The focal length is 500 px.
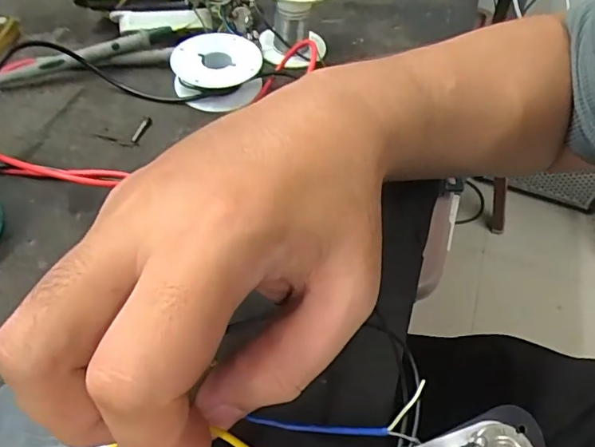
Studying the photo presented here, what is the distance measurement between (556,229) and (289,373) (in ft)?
4.137

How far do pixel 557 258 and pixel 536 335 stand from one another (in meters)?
0.206

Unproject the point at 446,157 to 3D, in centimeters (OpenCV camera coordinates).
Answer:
(7.8, -3.5, 26.4)

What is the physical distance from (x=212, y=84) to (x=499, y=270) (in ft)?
3.550

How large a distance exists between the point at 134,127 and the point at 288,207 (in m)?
0.214

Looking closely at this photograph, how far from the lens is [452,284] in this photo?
4.024ft

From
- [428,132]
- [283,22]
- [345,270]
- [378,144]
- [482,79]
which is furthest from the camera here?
[283,22]

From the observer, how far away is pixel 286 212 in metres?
0.149

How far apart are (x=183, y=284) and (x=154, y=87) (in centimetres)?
26.1

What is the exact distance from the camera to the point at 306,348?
163 millimetres

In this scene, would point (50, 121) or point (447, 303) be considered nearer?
point (50, 121)

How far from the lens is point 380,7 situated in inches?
17.47

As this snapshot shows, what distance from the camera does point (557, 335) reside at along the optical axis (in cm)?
115.3

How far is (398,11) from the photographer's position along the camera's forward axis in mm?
440

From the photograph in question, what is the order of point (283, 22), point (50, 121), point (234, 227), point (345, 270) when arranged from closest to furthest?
1. point (234, 227)
2. point (345, 270)
3. point (50, 121)
4. point (283, 22)

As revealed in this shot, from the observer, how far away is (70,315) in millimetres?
130

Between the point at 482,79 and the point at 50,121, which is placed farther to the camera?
the point at 50,121

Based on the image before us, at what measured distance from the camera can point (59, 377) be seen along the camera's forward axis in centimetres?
13.0

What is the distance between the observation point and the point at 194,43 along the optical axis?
351 mm

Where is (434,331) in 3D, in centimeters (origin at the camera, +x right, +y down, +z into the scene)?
(32.7, 25.9, 119.9)

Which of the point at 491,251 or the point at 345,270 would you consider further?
the point at 491,251

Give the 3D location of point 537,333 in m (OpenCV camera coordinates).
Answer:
(0.559, 0.255, 1.166)

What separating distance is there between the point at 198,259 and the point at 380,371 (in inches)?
5.06
